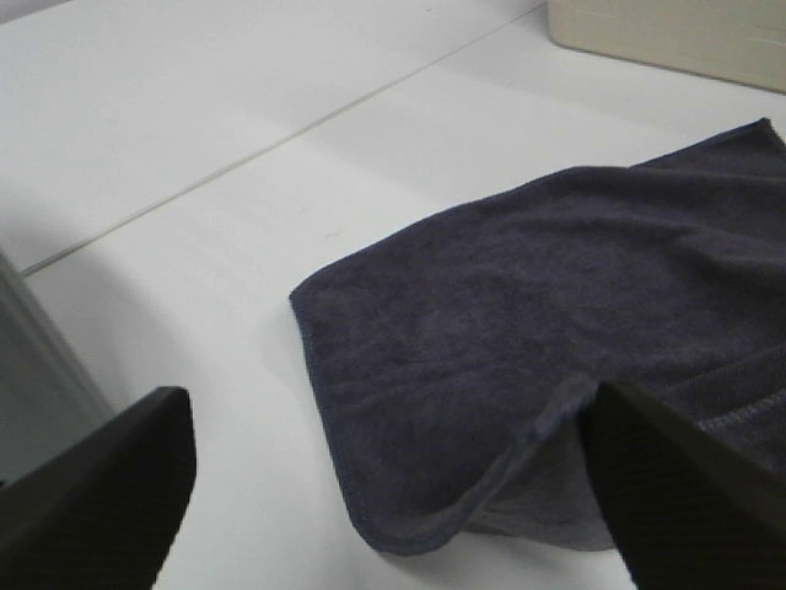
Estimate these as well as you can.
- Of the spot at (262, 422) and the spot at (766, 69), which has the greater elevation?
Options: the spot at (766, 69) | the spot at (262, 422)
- the spot at (766, 69)
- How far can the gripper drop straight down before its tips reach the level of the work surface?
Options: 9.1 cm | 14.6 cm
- 14.6 cm
